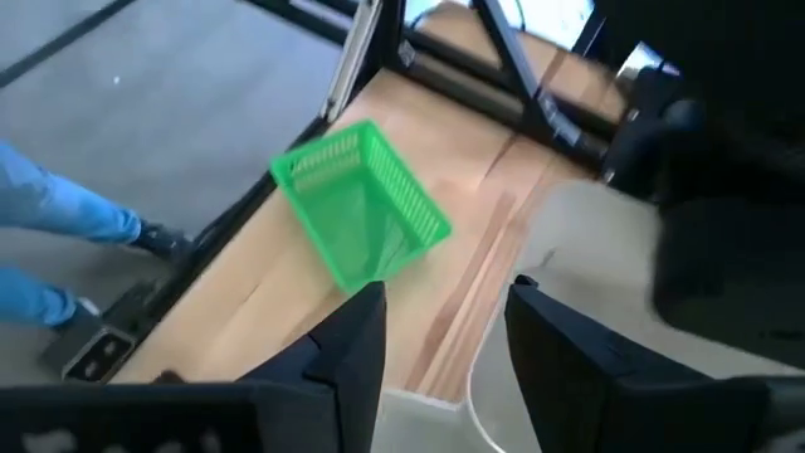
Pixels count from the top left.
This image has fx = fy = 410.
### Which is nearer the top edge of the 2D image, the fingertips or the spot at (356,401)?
the fingertips

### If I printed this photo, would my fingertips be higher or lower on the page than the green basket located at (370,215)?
lower

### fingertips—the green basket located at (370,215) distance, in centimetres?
32.4

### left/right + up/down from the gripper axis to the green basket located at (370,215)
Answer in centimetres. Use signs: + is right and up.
(-5.3, -8.3)

